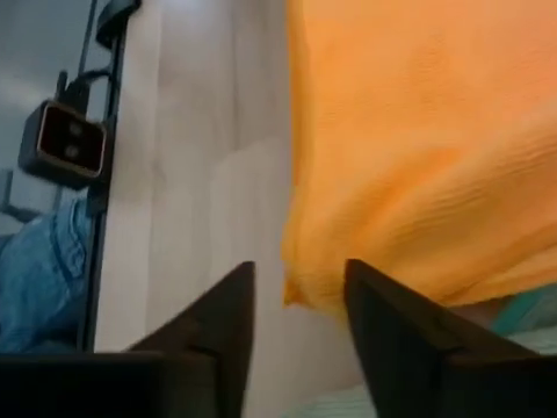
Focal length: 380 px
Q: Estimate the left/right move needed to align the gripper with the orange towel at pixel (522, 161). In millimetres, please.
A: 56mm to the right.
